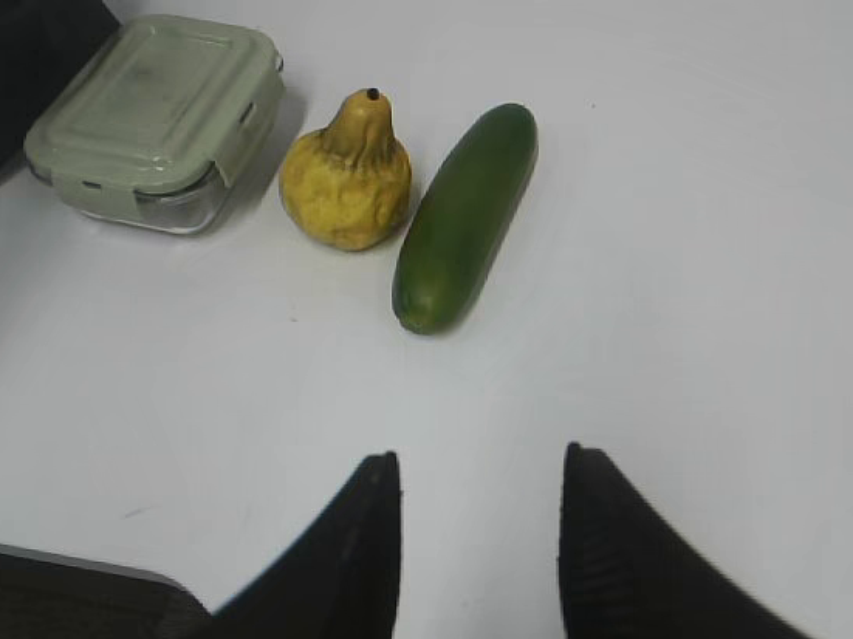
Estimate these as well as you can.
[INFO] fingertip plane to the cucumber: 0.299 metres.
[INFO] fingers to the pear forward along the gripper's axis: 0.297 metres.
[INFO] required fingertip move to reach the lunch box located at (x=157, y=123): Left: 0.164 metres, up: 0.012 metres, forward: 0.320 metres.
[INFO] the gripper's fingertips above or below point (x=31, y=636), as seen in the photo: Above.
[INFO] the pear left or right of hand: Left.
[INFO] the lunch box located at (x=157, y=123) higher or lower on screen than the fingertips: Higher.
